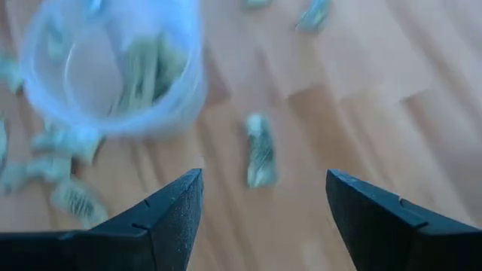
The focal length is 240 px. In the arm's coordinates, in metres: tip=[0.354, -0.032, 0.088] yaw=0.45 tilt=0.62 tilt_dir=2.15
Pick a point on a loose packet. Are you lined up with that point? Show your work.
Loose packet: pixel (260, 150)
Spot straight below the gripper: (267, 187)
Error right in the image ≈ -0.005 m
Error up in the image ≈ 0.030 m
Image right, in the arm's axes = (cos(yaw), sin(yaw)) = (cos(0.45), sin(0.45)) = (0.900, 0.435)
Image up, in the arm's axes = (-sin(yaw), cos(yaw)) = (-0.435, 0.900)
Move = error right * image right + error up * image up = -0.005 * (0.900, 0.435) + 0.030 * (-0.435, 0.900) = (-0.018, 0.025) m
Goal = tip + move = (0.354, -0.032) + (-0.018, 0.025) = (0.336, -0.007) m
Length of the move = sqrt((-0.018)^2 + 0.025^2) = 0.031 m
Lined up (within 0.02 m)? 0.031 >= 0.02, so no
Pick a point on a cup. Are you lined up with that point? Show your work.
Cup: pixel (113, 68)
Spot straight below the gripper: (267, 187)
Error right in the image ≈ -0.146 m
Error up in the image ≈ 0.112 m
Image right, in the arm's axes = (cos(yaw), sin(yaw)) = (cos(0.45), sin(0.45)) = (0.900, 0.435)
Image up, in the arm's axes = (-sin(yaw), cos(yaw)) = (-0.435, 0.900)
Move = error right * image right + error up * image up = -0.146 * (0.900, 0.435) + 0.112 * (-0.435, 0.900) = (-0.180, 0.037) m
Goal = tip + move = (0.354, -0.032) + (-0.180, 0.037) = (0.174, 0.005) m
Length of the move = sqrt((-0.180)^2 + 0.037^2) = 0.184 m
Lined up (within 0.02 m)? 0.184 >= 0.02, so no
